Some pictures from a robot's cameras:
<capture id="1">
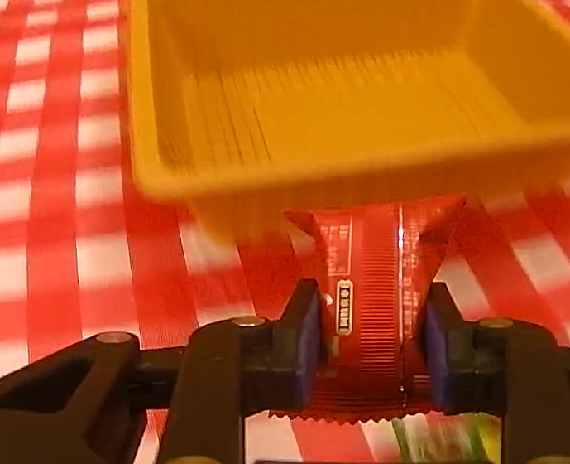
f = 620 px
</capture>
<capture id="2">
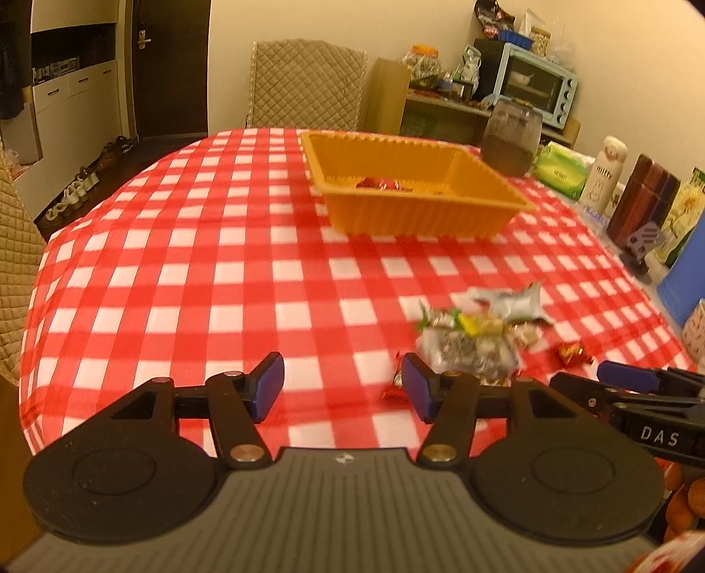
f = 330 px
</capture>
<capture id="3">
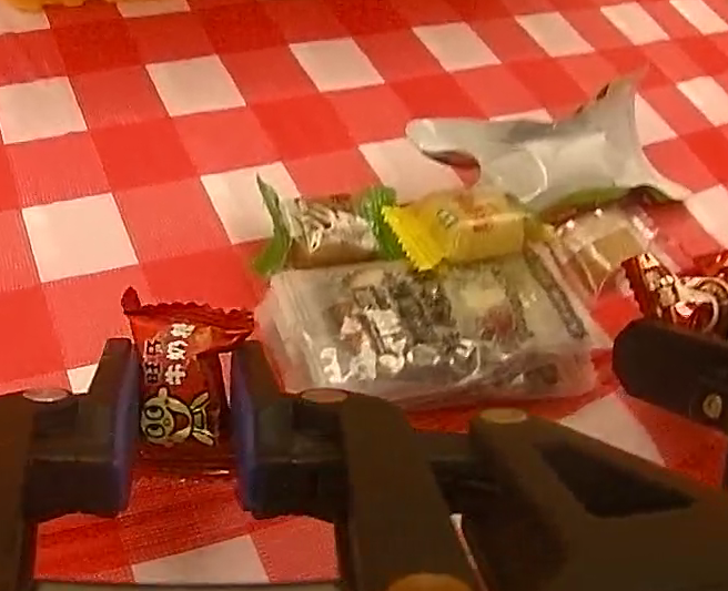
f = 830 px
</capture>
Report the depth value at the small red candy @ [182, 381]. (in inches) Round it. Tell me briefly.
It's 6 in away.
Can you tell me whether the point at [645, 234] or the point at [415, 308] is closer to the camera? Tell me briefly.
I'd say the point at [415, 308].
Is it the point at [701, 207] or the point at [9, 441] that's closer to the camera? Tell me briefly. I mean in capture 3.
The closer one is the point at [9, 441].
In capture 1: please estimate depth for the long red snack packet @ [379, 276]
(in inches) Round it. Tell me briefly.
6 in or so.
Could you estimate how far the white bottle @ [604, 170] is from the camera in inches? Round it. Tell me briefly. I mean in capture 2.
20 in from the camera.
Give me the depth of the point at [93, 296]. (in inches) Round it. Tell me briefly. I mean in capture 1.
The point at [93, 296] sits about 12 in away.
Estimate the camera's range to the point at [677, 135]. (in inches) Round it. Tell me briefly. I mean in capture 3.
Looks like 13 in.
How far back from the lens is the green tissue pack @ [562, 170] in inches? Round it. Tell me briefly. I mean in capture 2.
It's 25 in away.
